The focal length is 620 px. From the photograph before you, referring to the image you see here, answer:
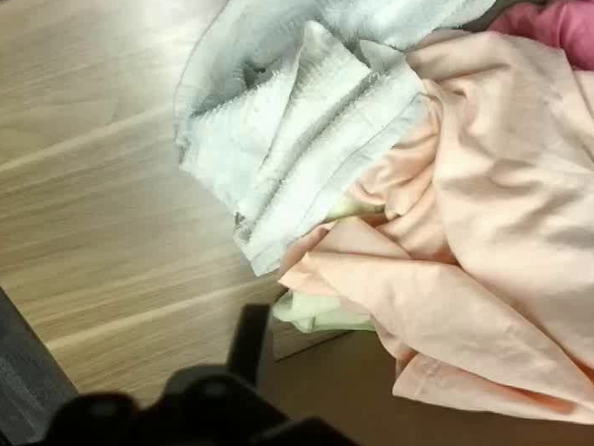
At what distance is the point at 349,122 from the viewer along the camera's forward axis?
0.428m

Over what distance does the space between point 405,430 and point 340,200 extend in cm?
17.8

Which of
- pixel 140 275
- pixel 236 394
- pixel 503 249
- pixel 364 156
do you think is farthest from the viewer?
pixel 140 275

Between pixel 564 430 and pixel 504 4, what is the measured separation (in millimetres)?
299

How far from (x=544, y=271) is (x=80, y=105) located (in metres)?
0.361

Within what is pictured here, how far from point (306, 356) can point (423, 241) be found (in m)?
0.202

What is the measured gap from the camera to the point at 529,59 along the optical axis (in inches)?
16.19

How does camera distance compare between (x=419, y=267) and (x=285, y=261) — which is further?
(x=285, y=261)

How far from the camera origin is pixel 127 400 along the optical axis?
111 millimetres

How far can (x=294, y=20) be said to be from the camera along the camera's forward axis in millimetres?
438

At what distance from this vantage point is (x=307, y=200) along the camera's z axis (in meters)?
0.464

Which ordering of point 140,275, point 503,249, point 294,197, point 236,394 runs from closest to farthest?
point 236,394, point 503,249, point 294,197, point 140,275

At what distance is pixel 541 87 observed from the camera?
406 mm

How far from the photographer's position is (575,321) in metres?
0.391

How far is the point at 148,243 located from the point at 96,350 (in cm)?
13.3

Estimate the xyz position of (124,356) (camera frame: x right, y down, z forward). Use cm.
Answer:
(-16.6, 13.0, 60.3)

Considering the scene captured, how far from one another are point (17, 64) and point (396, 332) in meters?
0.343

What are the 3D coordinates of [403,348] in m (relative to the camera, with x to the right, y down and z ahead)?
(0.083, 0.098, 0.475)

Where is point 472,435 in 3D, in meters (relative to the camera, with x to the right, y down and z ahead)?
(0.122, 0.147, 0.420)

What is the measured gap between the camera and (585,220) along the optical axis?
15.37 inches

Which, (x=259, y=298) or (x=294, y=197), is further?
(x=259, y=298)

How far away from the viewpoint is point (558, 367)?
1.242 ft

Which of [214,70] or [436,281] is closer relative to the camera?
[436,281]
